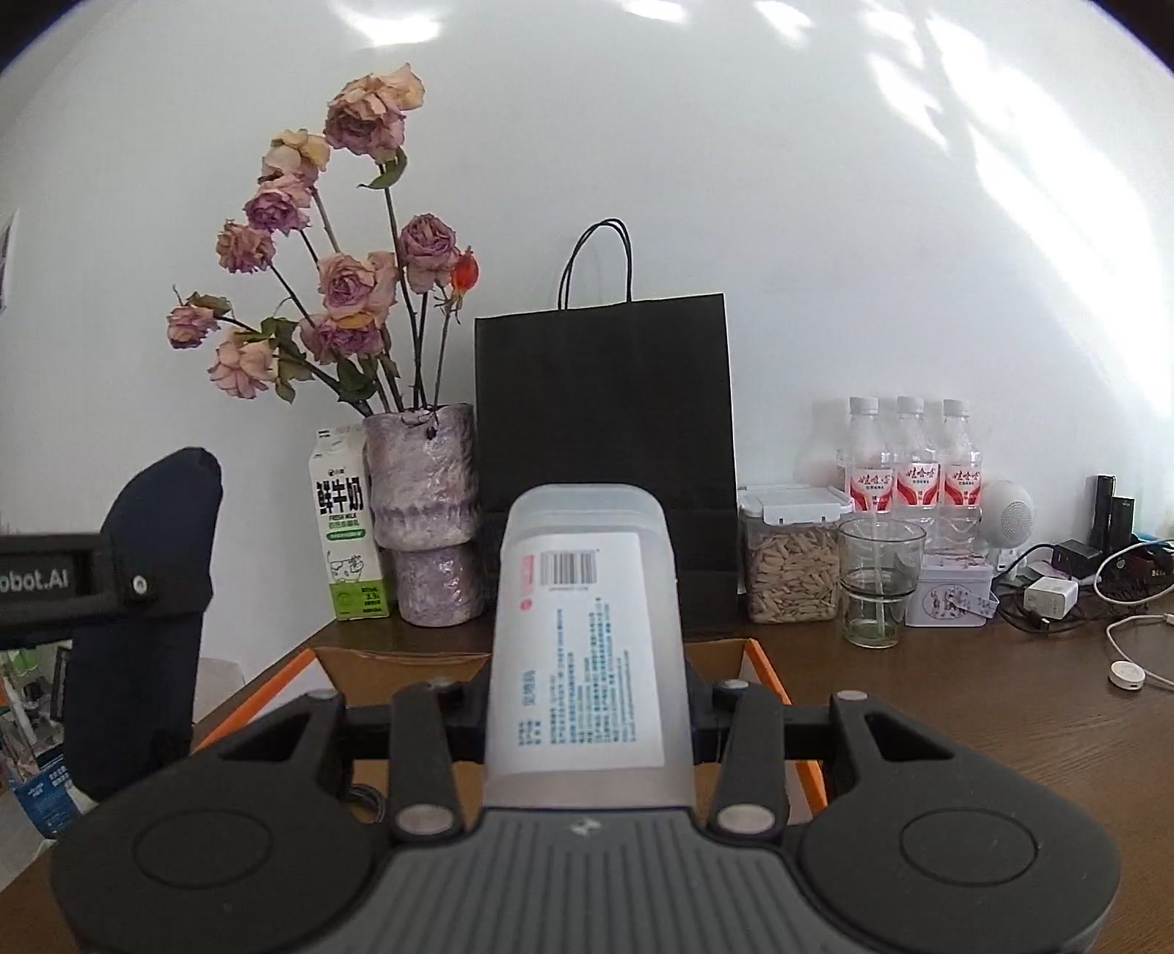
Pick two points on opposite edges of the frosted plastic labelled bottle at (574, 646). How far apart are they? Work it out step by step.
Real size ≈ 3.5 cm
Opposite edges: (493, 646), (682, 646)
Apparent size = 682 - 493 = 189 px
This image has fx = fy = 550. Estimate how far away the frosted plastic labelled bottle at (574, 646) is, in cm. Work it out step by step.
Depth = focal length · real size / apparent size = 550 · 3.5 / 189 = 10.2 cm
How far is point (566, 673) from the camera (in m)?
0.092
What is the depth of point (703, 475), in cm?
50.1
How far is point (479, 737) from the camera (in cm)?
9.1
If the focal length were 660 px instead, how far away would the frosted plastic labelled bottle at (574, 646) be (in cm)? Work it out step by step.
Depth = focal length · real size / apparent size = 660 · 3.5 / 189 = 12.2 cm
